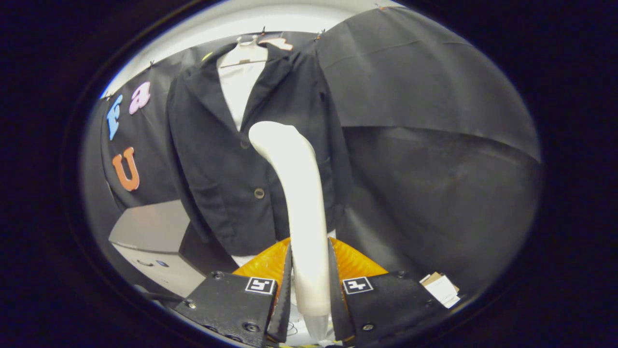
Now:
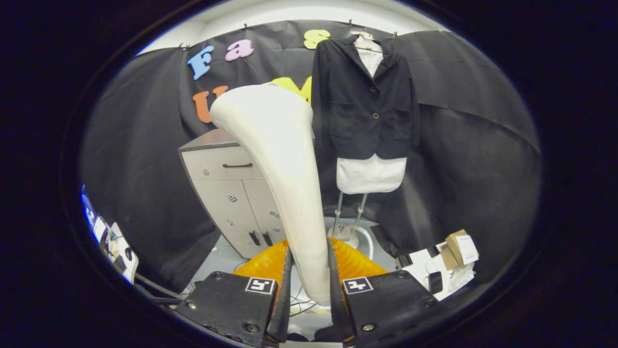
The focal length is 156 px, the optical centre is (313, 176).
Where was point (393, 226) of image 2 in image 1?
hidden
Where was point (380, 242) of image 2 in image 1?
hidden
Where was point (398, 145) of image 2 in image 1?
hidden
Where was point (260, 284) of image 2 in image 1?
on the gripper
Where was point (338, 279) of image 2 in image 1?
on the gripper
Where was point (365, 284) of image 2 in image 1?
on the gripper
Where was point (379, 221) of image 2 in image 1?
hidden
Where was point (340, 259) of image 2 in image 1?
on the gripper
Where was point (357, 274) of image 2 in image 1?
on the gripper
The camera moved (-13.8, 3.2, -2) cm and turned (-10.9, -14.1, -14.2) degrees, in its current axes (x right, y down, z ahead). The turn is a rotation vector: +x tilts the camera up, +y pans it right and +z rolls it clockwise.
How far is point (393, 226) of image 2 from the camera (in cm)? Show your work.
Same point in image 1: hidden, so can't triangulate
Depth ≈ 49.6 cm
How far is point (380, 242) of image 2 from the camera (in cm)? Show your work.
Same point in image 1: hidden, so can't triangulate
Depth ≈ 48.5 cm
